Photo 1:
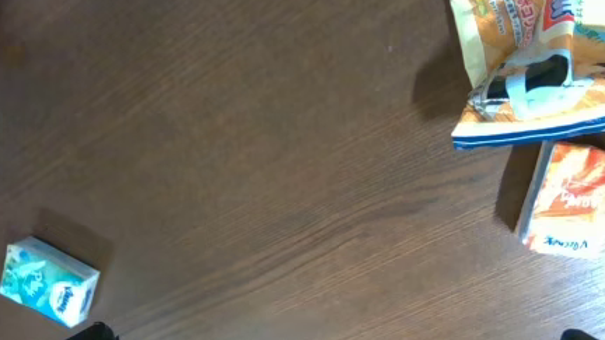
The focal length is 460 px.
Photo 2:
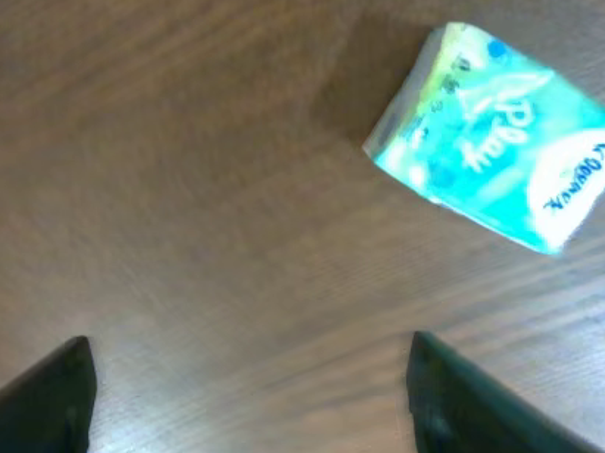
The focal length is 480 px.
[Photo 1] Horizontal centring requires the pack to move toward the right.
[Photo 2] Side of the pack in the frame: right.
